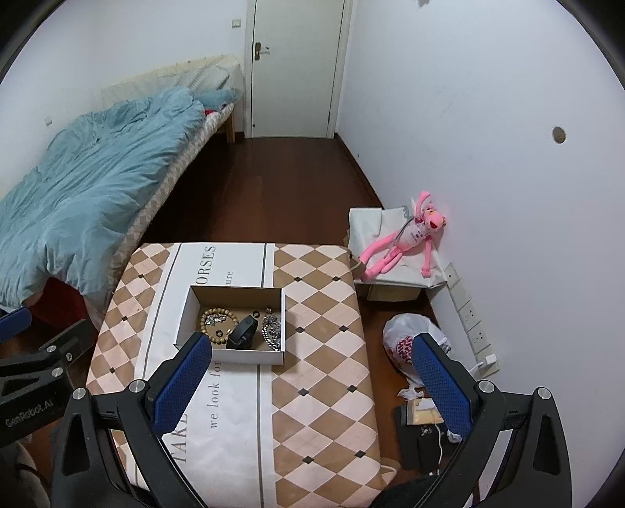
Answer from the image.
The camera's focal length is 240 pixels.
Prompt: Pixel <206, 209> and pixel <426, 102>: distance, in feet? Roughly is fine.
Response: It's about 4 feet.

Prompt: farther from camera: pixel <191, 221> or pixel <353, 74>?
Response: Farther: pixel <353, 74>

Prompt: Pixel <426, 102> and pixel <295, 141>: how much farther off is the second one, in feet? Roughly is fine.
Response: Roughly 5 feet farther from the camera.

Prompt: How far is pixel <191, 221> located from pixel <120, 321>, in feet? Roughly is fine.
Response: ~3 feet

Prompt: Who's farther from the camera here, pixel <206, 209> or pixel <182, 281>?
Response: Pixel <206, 209> is farther.

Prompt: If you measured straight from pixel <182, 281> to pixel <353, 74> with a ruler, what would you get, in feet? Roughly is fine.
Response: Approximately 7 feet.

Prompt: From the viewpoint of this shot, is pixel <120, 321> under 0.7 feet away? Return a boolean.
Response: false

